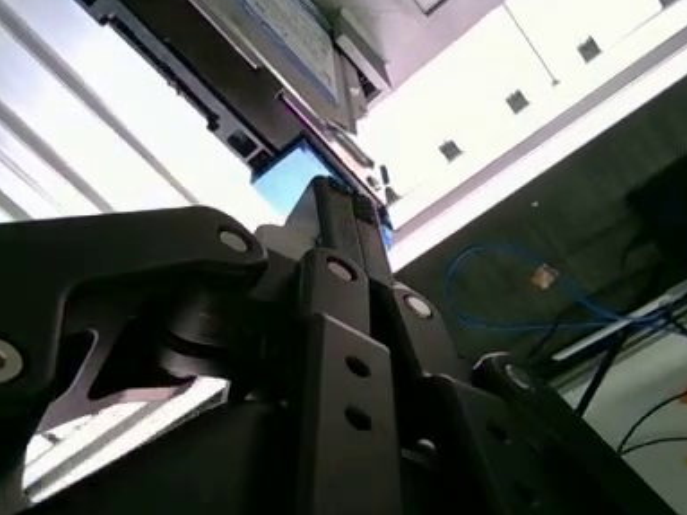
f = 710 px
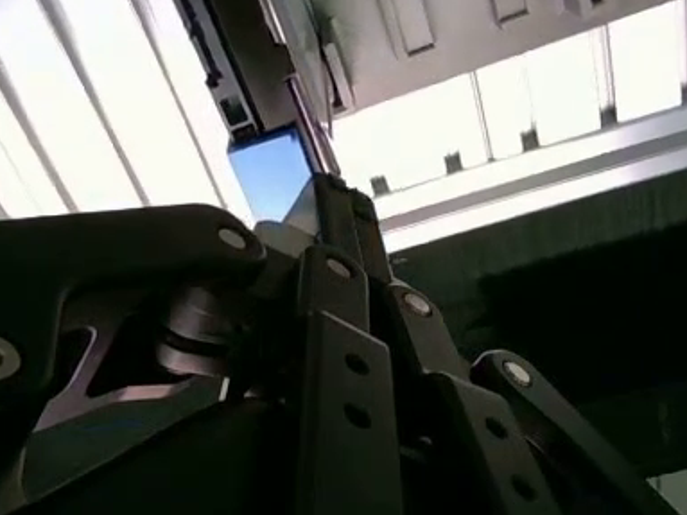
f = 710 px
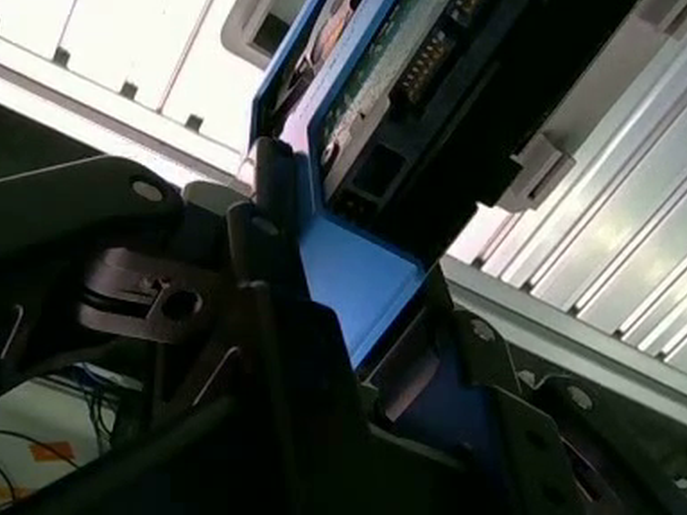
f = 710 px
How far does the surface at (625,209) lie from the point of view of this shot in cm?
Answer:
45
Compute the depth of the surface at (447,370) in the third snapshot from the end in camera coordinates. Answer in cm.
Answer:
11
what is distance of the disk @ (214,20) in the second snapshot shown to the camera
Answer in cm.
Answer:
18
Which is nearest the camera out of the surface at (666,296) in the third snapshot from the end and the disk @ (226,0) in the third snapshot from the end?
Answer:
disk @ (226,0) in the third snapshot from the end
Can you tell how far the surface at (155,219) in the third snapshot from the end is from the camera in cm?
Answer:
11
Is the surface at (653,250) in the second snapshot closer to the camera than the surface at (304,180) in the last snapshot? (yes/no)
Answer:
no
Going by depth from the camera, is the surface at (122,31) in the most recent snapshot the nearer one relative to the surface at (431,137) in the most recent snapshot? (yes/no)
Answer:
no
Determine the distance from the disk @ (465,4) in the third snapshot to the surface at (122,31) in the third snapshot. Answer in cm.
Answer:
30
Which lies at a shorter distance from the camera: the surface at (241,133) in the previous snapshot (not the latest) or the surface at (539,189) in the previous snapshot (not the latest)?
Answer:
surface at (241,133) in the previous snapshot (not the latest)
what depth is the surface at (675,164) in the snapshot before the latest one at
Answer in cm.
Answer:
38
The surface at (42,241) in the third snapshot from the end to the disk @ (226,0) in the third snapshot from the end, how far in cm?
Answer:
13
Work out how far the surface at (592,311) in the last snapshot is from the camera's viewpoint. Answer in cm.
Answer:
49
